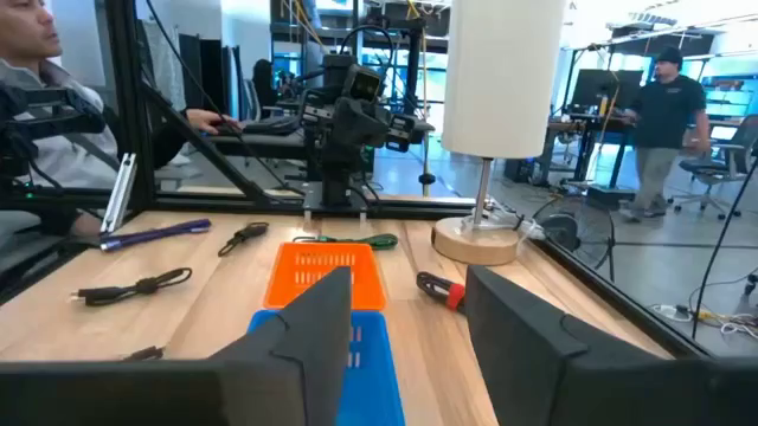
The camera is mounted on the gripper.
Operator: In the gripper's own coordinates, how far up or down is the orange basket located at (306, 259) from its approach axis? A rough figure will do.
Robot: 16 cm down
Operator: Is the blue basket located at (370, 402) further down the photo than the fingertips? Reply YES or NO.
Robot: YES
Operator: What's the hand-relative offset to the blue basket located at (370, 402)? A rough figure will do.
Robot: 2 cm left / 17 cm down / 12 cm forward
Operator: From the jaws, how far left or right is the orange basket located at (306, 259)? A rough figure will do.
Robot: 10 cm left
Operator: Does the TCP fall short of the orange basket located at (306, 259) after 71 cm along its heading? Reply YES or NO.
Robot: NO
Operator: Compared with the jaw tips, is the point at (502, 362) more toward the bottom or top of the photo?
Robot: bottom
